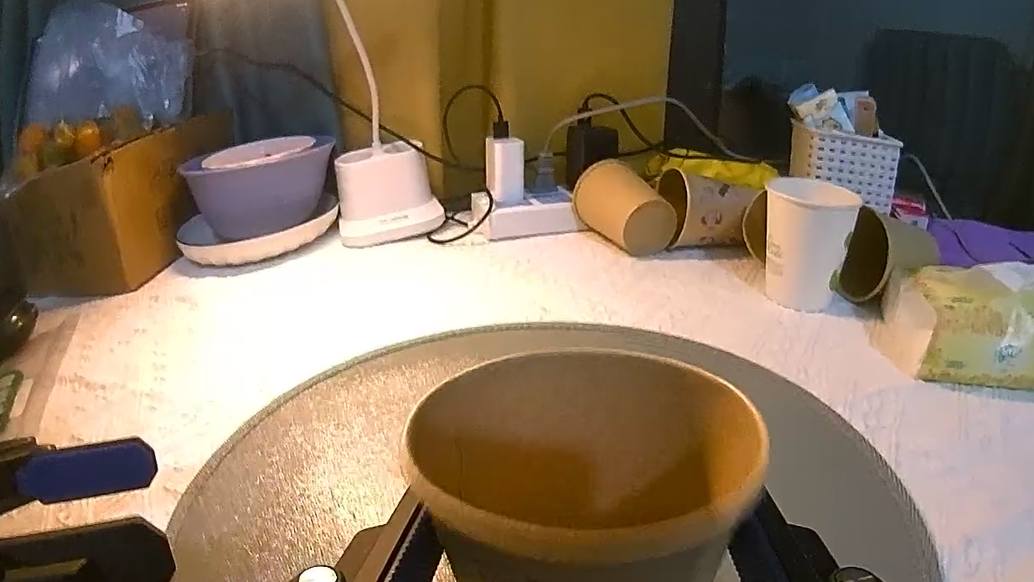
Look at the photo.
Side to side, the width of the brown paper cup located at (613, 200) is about 5.8 centimetres.
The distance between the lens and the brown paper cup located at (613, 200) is 42.0 centimetres.
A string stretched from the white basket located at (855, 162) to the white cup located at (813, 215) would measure 18.1 centimetres.
